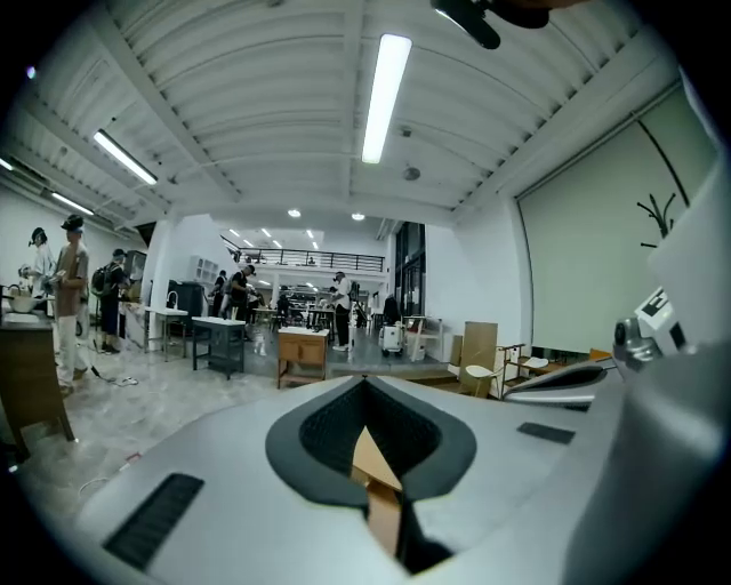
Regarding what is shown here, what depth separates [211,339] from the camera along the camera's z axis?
2.093 metres

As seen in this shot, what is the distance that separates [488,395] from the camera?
67.20 inches

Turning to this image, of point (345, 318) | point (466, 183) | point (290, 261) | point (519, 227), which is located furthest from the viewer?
point (290, 261)

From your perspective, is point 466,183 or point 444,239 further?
point 444,239

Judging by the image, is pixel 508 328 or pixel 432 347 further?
pixel 432 347

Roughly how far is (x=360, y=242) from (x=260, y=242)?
319.9cm

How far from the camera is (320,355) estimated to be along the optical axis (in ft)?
6.559

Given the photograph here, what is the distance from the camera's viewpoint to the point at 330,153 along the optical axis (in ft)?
4.958

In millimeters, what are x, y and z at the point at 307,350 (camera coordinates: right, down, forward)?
(-680, 718, 1989)

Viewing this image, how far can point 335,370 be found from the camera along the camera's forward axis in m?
2.368

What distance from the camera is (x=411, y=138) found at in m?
1.457

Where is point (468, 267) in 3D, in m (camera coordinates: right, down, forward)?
(1.644, -0.368, 2.444)

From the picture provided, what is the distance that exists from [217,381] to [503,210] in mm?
4284

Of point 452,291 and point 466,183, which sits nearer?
point 466,183

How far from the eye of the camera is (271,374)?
222.5cm

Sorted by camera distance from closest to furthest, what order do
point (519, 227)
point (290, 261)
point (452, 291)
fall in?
point (519, 227), point (452, 291), point (290, 261)

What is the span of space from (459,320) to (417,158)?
7.991 feet

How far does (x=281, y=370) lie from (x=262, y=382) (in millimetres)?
315

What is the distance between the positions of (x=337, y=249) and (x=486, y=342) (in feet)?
14.543

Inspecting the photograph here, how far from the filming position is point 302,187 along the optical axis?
2.401 meters

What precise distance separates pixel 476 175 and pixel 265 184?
308.6cm

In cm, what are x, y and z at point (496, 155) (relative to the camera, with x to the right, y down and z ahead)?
(156.4, -160.2, 141.7)

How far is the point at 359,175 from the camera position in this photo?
2.127 m
